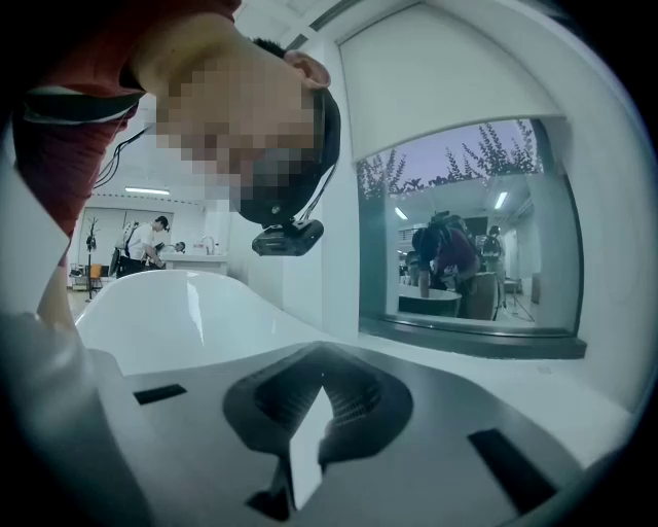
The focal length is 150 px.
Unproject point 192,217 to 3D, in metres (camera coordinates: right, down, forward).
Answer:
(-3.563, -1.176, 3.300)

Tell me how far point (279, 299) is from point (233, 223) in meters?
1.229

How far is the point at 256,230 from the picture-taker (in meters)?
1.101

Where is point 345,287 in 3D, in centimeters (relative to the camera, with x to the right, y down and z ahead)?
(6.0, 8.6, 52.1)

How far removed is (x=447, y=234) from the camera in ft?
1.794

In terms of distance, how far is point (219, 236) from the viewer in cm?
156.3

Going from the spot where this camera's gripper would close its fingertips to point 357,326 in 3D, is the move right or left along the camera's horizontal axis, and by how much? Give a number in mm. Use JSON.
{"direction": "right", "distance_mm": 120}

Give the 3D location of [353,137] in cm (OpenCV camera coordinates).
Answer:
(10.4, -51.4, 54.2)

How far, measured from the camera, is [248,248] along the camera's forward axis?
119.3cm

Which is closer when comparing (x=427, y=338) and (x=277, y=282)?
(x=427, y=338)

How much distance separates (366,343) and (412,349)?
16.3cm

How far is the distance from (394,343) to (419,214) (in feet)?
1.791

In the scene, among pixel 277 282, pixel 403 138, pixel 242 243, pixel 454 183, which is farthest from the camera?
pixel 242 243

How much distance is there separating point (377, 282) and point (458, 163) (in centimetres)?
64.3

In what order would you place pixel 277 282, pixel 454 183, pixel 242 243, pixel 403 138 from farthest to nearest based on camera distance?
pixel 242 243 > pixel 277 282 > pixel 454 183 > pixel 403 138

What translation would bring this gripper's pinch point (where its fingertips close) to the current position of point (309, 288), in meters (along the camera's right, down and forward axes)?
(-0.047, 0.026, 0.358)

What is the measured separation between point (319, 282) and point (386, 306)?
472mm

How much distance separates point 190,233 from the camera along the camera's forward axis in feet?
10.674

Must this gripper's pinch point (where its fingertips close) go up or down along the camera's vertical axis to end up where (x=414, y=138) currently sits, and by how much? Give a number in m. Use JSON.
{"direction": "up", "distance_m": 0.428}

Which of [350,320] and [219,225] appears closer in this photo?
[350,320]

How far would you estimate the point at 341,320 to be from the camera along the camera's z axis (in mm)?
503

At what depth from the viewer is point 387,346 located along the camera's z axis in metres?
0.491

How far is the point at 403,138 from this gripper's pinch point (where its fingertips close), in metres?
0.583

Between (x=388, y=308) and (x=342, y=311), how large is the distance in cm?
34.7

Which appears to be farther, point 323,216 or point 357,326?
point 357,326

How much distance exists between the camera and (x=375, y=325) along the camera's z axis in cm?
58.5

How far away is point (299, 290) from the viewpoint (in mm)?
498
